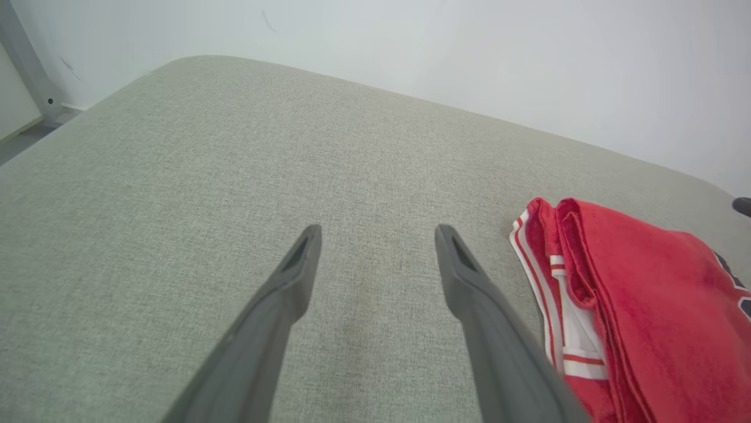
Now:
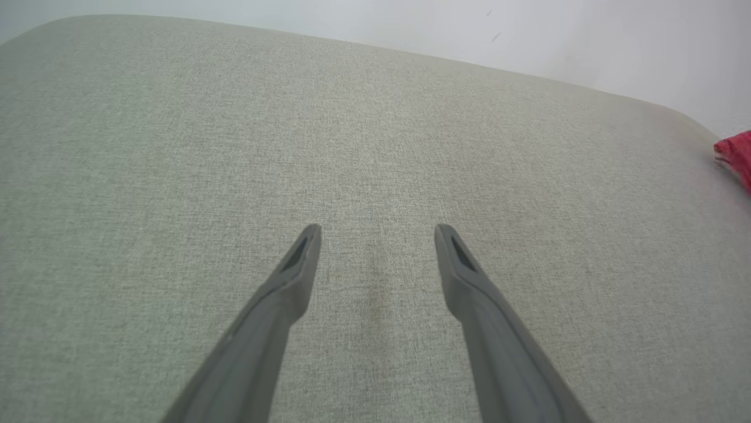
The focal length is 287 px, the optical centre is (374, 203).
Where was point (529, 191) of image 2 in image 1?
hidden
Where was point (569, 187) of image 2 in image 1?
hidden
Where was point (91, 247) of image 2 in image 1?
[245, 217]
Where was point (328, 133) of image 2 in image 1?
[402, 164]
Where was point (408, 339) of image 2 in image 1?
[458, 317]
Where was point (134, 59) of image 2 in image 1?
[262, 95]
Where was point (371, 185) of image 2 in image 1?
[434, 206]
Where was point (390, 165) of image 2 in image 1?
[448, 193]
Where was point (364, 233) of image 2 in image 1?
[428, 238]
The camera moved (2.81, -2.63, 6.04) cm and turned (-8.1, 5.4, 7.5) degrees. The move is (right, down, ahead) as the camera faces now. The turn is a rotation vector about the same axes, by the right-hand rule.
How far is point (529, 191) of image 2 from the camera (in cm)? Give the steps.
Match in image 1: hidden, so can't triangulate
Depth ≈ 21.6 cm
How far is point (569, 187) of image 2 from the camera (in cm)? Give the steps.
Match in image 1: hidden, so can't triangulate
Depth ≈ 22.9 cm
